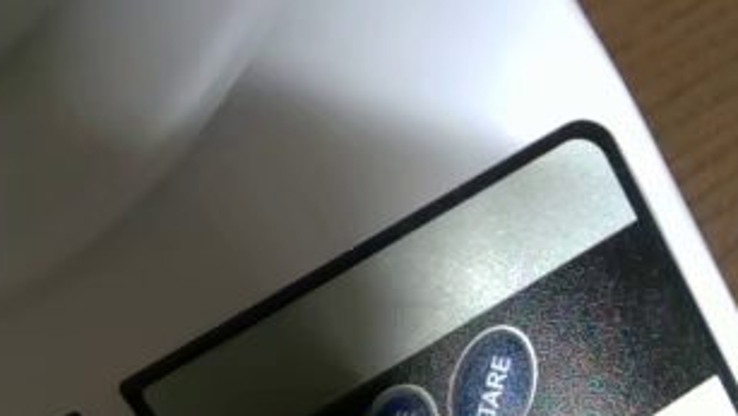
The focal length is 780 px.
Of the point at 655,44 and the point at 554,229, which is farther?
the point at 655,44

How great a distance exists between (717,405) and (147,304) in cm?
7.5

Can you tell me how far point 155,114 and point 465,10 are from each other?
0.040 meters

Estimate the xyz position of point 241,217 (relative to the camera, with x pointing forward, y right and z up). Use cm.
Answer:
(9.4, -1.5, -0.1)

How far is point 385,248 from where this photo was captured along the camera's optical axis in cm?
9.7

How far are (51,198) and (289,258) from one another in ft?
0.094

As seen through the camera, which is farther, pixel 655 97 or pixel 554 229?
pixel 655 97

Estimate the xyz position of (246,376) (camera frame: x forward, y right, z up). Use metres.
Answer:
(0.094, -0.015, -0.020)

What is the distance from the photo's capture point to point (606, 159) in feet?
0.329

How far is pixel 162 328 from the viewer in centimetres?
9.3

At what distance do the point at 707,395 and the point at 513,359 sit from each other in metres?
0.028

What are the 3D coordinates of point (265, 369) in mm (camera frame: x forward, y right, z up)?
(95, -13, -20)

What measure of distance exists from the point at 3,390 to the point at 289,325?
3.4 centimetres

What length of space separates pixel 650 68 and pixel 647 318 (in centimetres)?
4.3

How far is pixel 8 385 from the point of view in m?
0.090

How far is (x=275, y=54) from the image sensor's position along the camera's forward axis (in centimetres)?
9.5

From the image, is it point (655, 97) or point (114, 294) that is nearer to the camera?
point (114, 294)

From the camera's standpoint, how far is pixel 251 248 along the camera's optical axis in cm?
9.4

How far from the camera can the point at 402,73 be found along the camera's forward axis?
0.098m

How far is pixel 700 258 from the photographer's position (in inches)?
4.05

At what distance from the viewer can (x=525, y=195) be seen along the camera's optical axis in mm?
99
